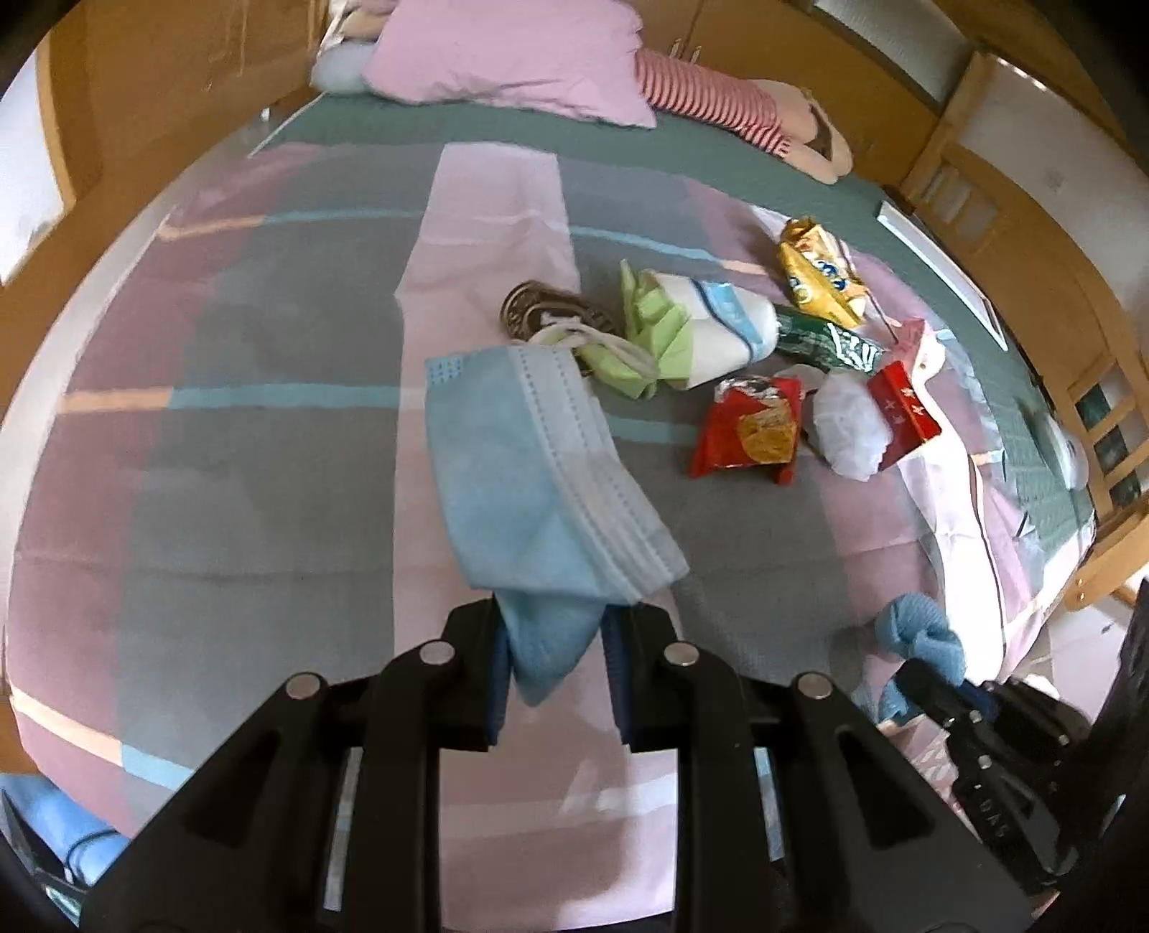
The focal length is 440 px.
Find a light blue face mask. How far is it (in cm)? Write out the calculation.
Pixel: (552, 526)
Edges: (453, 546), (622, 466)
Apparent span = √((622 − 453)² + (546 − 466)²) = 187 px
Actual span ≈ 3.8 cm
Distance from the camera = focal length × actual span / apparent span = 440 × 3.8 / 187 = 8.9 cm
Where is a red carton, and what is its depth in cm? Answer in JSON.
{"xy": [891, 390], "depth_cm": 21.6}
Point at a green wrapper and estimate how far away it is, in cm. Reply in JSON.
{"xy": [811, 338], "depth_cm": 30.9}
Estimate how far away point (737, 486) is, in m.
0.245
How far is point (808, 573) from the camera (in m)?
0.226
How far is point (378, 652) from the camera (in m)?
0.162
